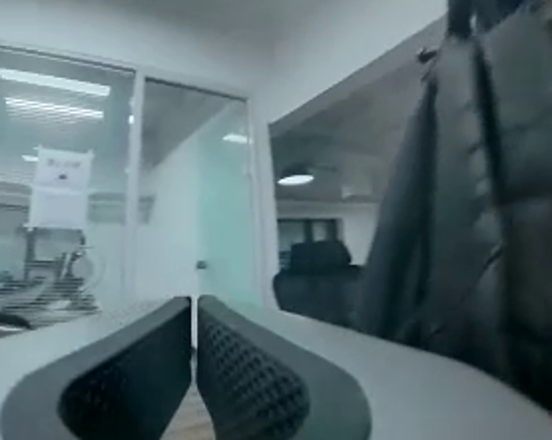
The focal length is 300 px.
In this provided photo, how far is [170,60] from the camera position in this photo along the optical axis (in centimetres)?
192.1

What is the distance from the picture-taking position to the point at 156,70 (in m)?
1.833

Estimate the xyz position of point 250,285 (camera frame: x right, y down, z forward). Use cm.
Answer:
(-18.2, 49.1, 228.7)

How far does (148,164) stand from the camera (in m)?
1.827

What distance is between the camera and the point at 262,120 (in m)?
2.391

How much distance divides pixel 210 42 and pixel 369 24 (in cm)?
125.4

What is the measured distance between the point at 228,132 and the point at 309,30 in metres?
1.047

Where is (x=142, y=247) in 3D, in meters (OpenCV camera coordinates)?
(-0.809, 0.197, 1.763)

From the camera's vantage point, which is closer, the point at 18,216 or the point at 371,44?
the point at 18,216

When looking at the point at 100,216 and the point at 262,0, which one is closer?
the point at 100,216

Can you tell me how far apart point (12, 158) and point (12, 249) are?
1.712 feet

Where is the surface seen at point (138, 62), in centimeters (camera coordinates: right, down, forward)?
(-93.7, -109.1, 176.1)

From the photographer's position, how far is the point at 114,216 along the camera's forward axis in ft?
5.364

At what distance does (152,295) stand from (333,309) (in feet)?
3.527

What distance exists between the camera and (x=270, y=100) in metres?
2.401

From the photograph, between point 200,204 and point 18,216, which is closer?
point 18,216

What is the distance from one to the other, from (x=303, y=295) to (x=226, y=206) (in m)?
0.913

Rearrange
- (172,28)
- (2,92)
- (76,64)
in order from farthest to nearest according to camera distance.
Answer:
1. (172,28)
2. (76,64)
3. (2,92)

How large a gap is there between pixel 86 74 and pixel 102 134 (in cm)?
44.5

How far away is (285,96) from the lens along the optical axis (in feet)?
7.467

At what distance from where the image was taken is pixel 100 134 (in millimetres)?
1595

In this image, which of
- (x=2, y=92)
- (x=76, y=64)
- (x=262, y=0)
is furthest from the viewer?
(x=262, y=0)

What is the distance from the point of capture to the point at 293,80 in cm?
222.2
